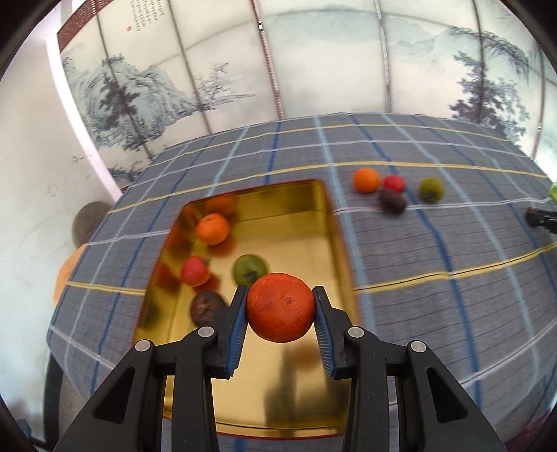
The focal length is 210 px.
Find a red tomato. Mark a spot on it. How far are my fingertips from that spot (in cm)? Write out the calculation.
Where the fingertips would meet: pixel (278, 290), depth: about 13.1 cm
Red tomato: pixel (194, 272), depth: about 20.5 cm
Forward = object depth - fingertip depth = 20.5 - 13.1 = 7.4 cm
Right of the fingertips: about -8.6 cm
Down from the fingertips: about 0.3 cm
Distance = sqrt(forward^2 + right^2 + down^2) = sqrt(7.4^2 + (-8.6)^2 + 0.3^2) = 11.3 cm
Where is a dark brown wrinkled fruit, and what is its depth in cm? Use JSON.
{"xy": [205, 303], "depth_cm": 17.3}
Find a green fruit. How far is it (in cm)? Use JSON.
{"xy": [432, 190], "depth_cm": 22.3}
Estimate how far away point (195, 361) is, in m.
0.057
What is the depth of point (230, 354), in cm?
6.6
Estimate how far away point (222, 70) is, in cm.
77.0
